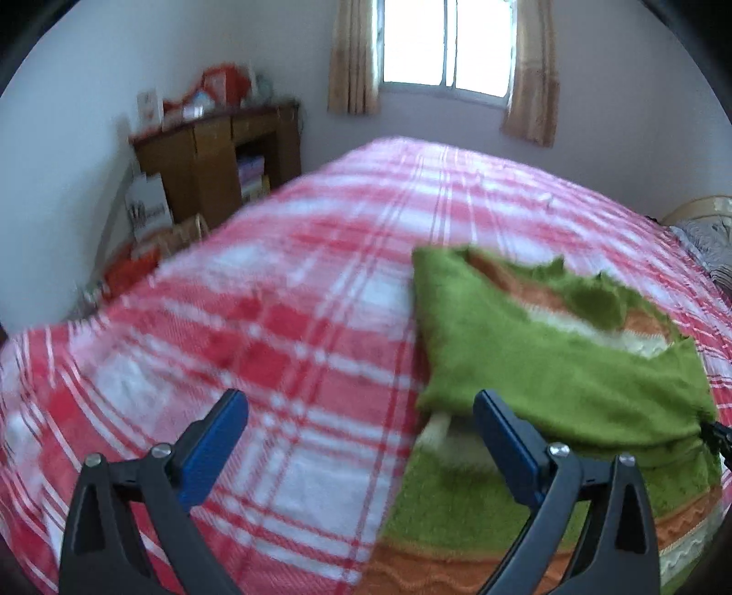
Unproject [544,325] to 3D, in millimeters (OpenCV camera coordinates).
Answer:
(171, 12, 216)

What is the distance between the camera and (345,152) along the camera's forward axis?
75.27 inches

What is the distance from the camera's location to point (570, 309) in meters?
0.240

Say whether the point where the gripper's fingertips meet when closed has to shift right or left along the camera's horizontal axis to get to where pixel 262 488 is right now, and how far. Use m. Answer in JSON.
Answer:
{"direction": "left", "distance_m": 0.051}

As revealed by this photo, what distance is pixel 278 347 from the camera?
194 mm

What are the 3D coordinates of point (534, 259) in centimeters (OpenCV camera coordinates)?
(23.5, -6.9, 31.4)

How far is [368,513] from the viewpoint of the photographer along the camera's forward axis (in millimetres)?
117

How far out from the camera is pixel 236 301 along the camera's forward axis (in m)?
0.227

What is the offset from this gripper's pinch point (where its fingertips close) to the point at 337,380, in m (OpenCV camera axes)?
(-0.013, 0.009, 0.047)

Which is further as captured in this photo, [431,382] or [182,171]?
[182,171]

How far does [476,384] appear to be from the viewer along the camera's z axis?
0.165 m

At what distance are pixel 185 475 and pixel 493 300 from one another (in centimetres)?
24.4

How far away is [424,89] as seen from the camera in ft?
4.803

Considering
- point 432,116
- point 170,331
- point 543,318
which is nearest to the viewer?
point 170,331

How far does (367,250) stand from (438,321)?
135 mm

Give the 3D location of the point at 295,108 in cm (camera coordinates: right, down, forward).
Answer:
(-46.1, -150.6, 163.3)

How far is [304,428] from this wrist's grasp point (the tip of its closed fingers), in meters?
0.049

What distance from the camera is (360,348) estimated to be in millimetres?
198

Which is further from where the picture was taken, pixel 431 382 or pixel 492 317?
pixel 492 317

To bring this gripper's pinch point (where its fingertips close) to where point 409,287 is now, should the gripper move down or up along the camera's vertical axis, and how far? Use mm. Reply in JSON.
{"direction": "up", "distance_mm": 57}

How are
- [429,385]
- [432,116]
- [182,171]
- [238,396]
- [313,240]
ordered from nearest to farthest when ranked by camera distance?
[238,396]
[429,385]
[313,240]
[182,171]
[432,116]

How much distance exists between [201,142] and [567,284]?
4.967 ft

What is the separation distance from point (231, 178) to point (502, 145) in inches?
70.64

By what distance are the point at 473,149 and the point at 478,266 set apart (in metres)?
1.891

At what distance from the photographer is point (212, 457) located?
0.250 feet

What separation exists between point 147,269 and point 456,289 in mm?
1419

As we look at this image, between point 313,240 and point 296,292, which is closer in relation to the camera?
point 296,292
